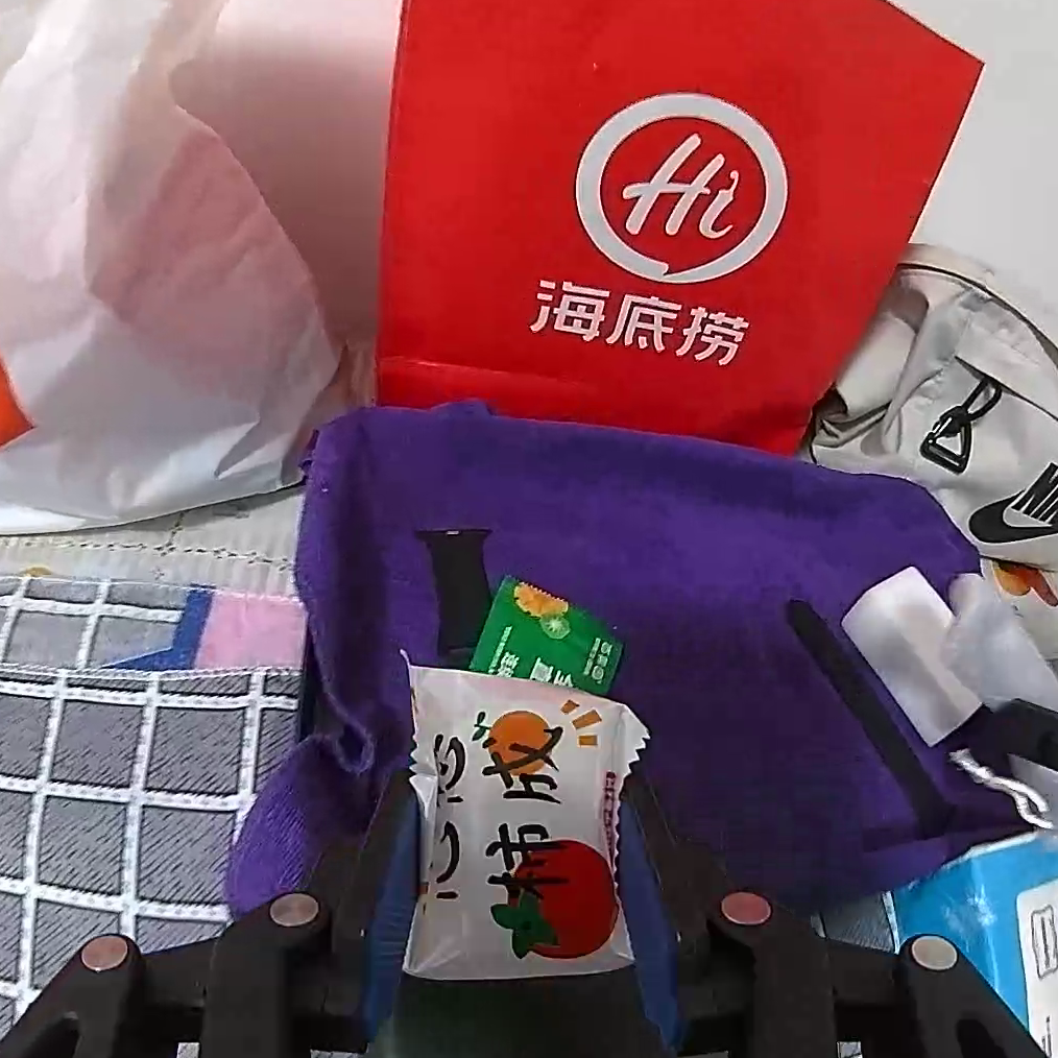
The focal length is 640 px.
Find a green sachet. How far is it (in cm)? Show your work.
Pixel: (551, 645)
Edge pixels: (484, 621), (618, 671)
Size in pixels = sqrt((618 - 484)^2 + (671 - 621)^2) = 143 px
Actual size: about 5.6 cm
Depth = focal length * actual size / size in pixels = 640 * 5.6 / 143 = 25.1 cm
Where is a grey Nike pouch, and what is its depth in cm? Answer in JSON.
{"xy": [1008, 434], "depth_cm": 28.7}
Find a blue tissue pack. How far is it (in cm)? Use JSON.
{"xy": [1018, 945], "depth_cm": 15.9}
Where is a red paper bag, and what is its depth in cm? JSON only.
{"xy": [664, 184], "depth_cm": 19.6}
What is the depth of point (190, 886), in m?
0.180
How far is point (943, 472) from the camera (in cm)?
30.9
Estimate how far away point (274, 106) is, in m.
0.226
